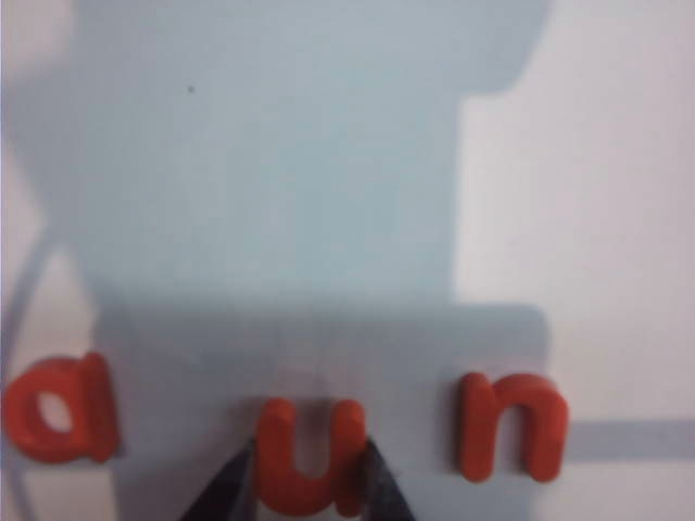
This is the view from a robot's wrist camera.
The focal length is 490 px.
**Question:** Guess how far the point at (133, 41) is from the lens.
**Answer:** 8.8 cm

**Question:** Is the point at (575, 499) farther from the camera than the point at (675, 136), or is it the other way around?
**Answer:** The point at (575, 499)

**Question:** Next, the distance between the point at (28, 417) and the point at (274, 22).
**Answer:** 9.3 cm

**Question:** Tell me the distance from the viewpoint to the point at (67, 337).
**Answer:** 10.2 cm

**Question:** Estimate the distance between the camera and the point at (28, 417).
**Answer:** 10.3 cm

